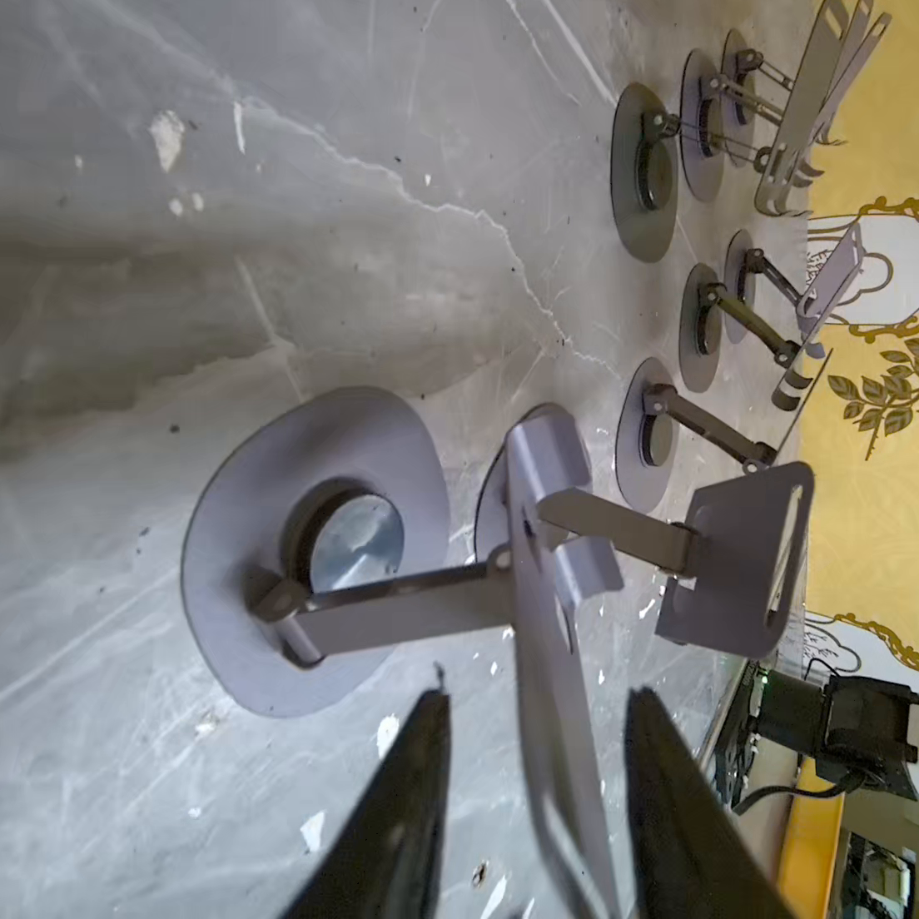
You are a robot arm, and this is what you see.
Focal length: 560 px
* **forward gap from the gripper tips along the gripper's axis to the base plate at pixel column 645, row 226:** 0.247 m
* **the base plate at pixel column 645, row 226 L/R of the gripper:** right
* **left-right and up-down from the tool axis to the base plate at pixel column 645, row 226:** right by 0.063 m, up by 0.032 m
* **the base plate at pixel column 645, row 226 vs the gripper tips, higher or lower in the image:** higher
